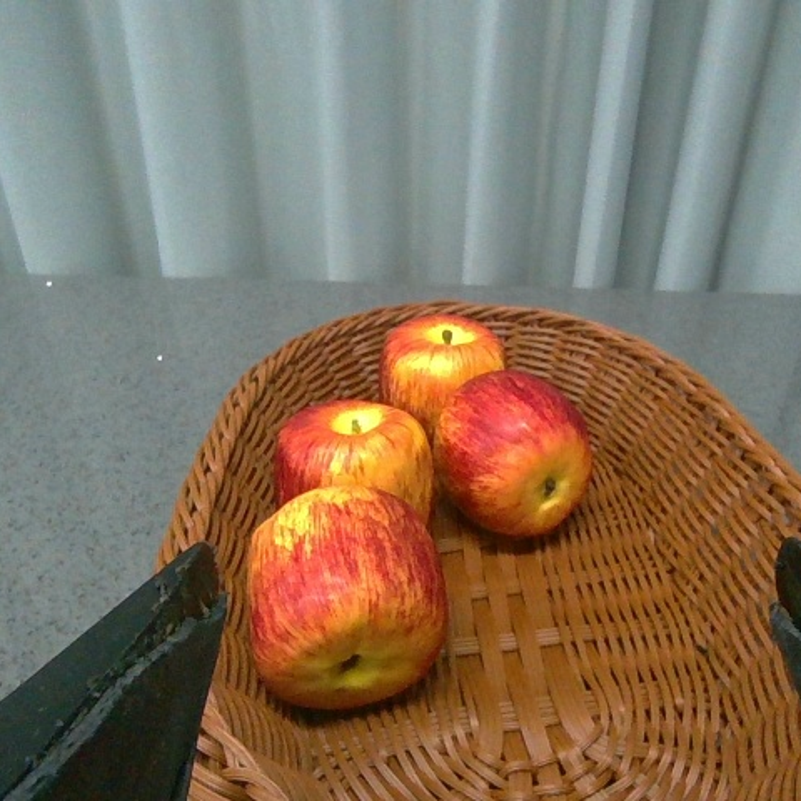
fingers to the basket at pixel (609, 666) forward along the tool axis (cm): 9.1
the basket left or right of hand: right
